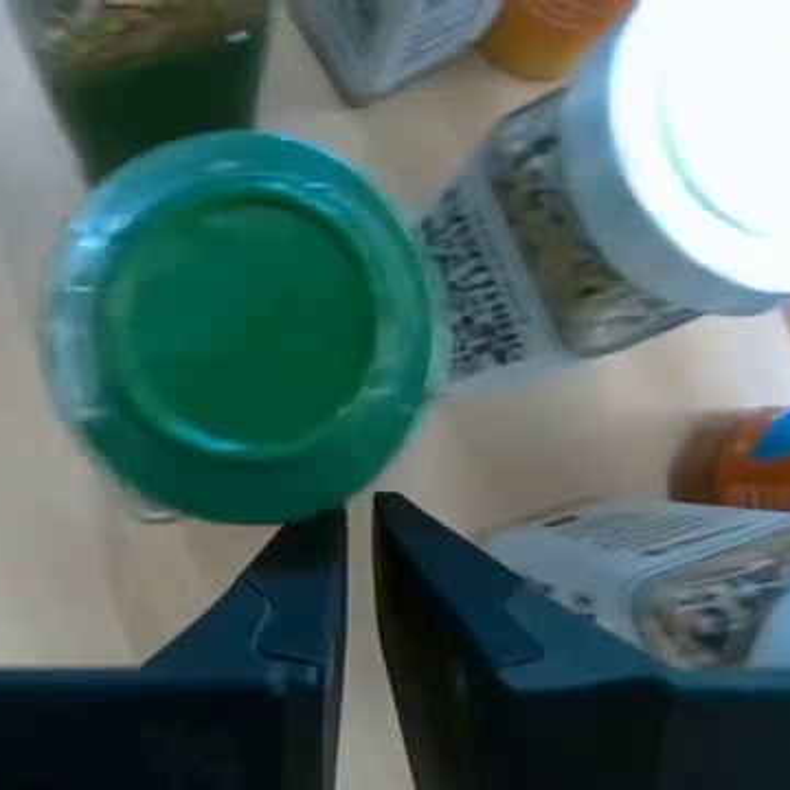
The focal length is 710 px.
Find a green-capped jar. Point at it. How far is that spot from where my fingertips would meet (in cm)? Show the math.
Where the fingertips would meet: at (363, 518), depth ≈ 10.9 cm
Green-capped jar: at (235, 330), depth ≈ 7.6 cm
Ahead = object depth - fingertip depth = 7.6 - 10.9 = -3.3 cm
Right of the fingertips ≈ -1.7 cm
Down from the fingertips ≈ -2.6 cm
Total distance = √(ahead² + right² + down²) = √((-3.3)² + (-1.7)² + (-2.6)²) = 4.5 cm
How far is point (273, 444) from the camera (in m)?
0.077
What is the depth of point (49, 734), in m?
0.035
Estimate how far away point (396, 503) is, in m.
0.099
